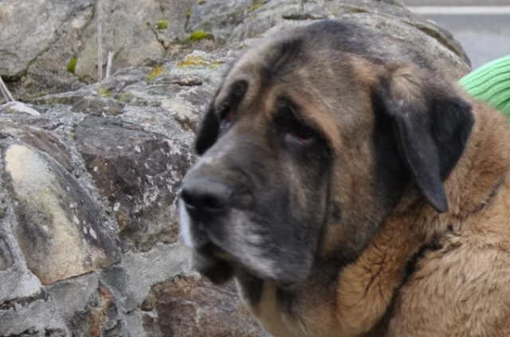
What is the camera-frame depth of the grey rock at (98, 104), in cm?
390.0
